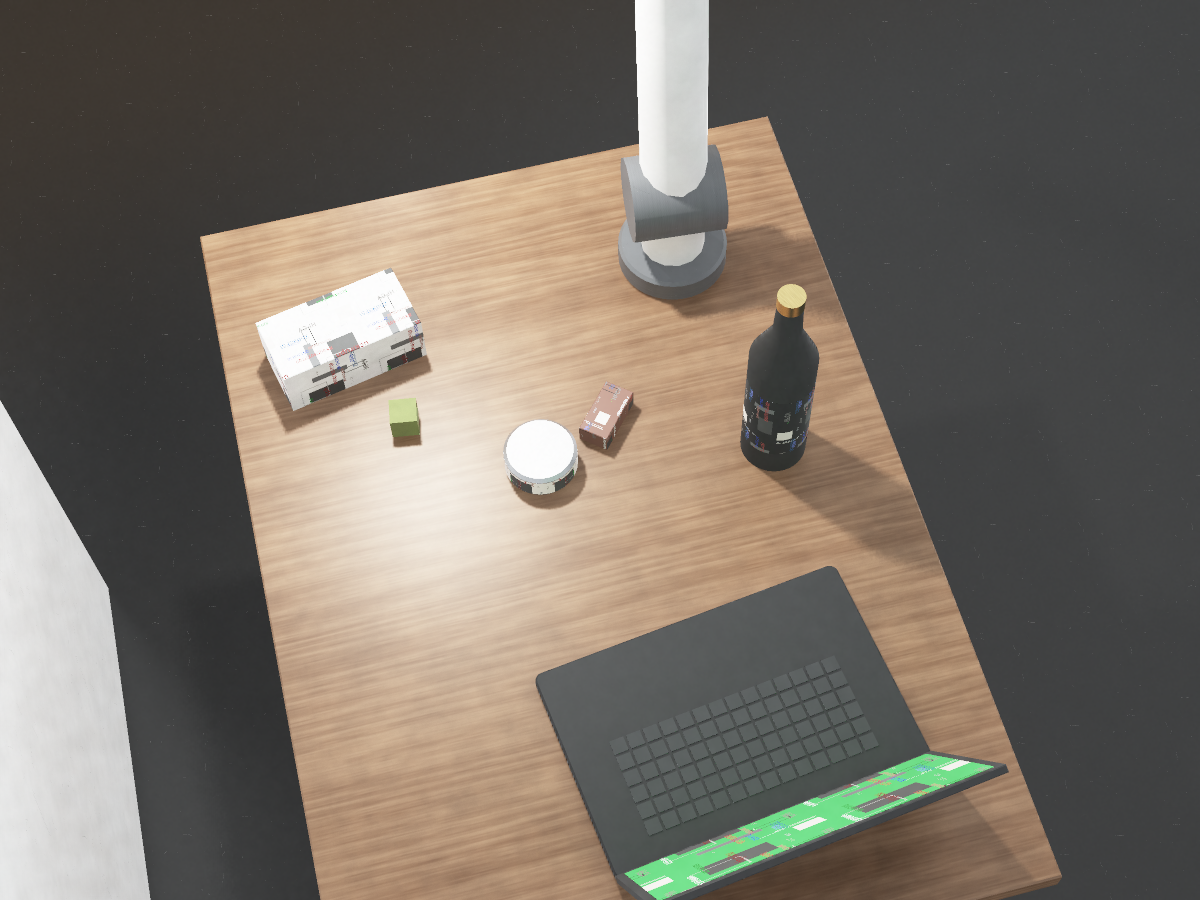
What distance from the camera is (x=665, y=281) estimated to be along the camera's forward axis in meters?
2.226

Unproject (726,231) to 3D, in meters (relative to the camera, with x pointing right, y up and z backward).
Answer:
(0.158, 0.272, -2.305)

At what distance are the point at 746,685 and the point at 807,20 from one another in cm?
198.3

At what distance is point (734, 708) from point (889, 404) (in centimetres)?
131.0

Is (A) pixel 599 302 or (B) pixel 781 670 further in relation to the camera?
(A) pixel 599 302

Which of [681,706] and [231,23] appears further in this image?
[231,23]

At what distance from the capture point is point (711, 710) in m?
1.976

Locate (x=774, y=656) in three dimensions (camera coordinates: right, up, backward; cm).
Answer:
(18.9, -22.4, -200.7)

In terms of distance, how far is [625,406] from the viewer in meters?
2.152

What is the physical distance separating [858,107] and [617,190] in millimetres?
1305

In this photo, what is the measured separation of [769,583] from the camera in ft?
6.771

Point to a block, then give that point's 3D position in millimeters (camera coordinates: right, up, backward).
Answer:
(404, 417), at (-227, 38, -2142)

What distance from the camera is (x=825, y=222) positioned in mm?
3381

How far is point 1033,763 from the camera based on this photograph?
2.862 metres

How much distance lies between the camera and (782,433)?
2.059 meters

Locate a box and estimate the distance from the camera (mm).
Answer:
(606, 415), 2146 mm

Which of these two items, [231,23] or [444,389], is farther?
[231,23]

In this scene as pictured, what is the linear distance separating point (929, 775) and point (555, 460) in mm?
566

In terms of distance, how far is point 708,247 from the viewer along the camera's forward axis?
2.250m
